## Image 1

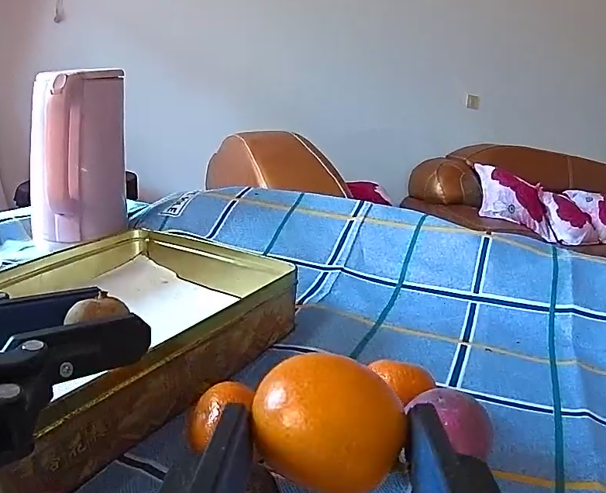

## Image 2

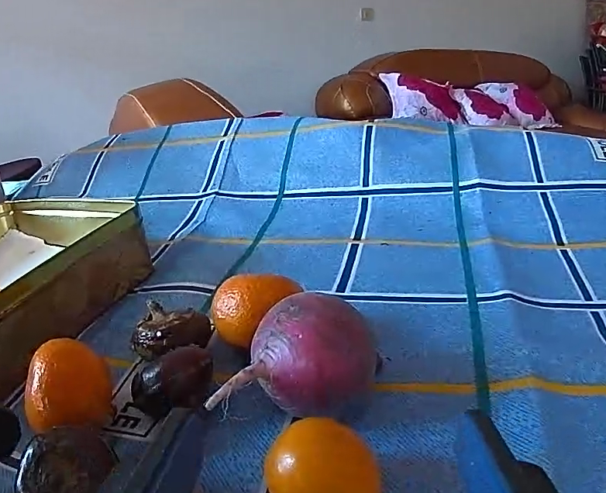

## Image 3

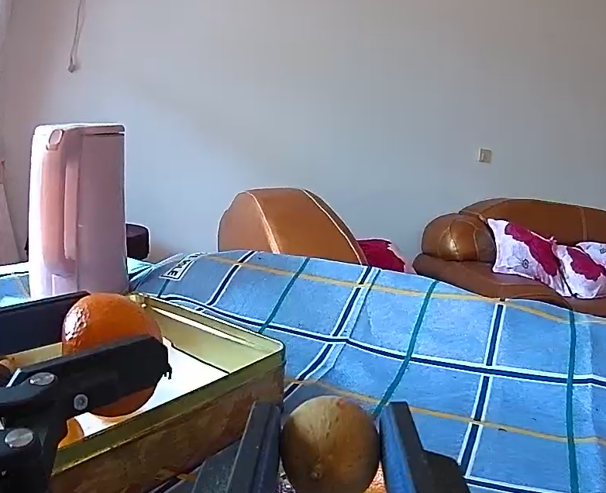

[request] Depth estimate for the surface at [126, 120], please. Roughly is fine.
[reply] Close to 2.4 m.
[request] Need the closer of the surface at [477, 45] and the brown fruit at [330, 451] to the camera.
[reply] Going with the brown fruit at [330, 451].
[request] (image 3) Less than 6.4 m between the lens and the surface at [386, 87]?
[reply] Yep.
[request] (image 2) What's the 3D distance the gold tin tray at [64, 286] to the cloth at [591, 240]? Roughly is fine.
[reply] I get 0.4 m.
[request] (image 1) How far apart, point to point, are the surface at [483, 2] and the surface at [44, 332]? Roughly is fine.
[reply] 3.3 m or so.
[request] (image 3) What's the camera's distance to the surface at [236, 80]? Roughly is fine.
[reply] Its depth is about 2.5 m.
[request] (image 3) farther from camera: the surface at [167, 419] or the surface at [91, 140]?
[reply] It's the surface at [91, 140].
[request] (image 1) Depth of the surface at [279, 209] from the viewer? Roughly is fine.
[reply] Somewhere near 0.6 m.
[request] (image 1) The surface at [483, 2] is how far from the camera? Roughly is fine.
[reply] The camera is 2.7 m from the surface at [483, 2].
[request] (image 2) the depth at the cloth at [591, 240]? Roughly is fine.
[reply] 0.3 m from the camera.
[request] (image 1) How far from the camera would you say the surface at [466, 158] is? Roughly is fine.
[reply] 2.8 m, roughly.
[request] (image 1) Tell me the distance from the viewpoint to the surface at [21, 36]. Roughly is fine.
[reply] It's roughly 2.1 m from the lens.
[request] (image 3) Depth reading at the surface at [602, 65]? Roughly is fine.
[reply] It's 2.9 m away.
